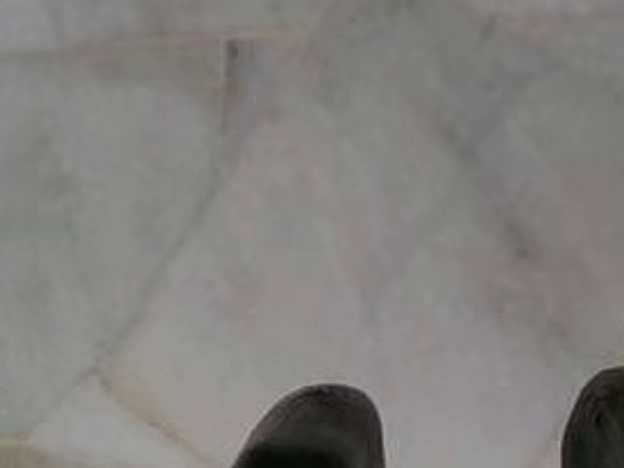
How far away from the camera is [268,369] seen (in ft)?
2.32

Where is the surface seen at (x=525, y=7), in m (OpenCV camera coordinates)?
(0.156, -0.163, 0.679)

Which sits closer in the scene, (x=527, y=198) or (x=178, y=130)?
(x=527, y=198)

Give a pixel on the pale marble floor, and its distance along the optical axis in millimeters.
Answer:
[359,146], 709 millimeters

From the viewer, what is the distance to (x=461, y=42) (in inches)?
27.29

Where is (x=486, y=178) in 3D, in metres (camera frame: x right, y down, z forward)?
(0.128, -0.040, 0.672)

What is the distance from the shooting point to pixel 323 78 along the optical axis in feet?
2.39

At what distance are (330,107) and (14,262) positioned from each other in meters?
0.30

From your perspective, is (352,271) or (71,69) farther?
(71,69)

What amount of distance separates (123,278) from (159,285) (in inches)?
1.30

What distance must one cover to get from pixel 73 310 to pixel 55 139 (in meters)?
0.14

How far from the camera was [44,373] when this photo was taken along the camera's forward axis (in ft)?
2.55

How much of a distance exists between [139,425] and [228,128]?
24.5cm

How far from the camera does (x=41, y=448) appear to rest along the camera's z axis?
0.77 meters

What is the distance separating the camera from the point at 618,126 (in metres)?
0.64

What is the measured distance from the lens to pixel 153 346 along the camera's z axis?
0.74 meters

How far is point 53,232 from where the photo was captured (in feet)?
2.60
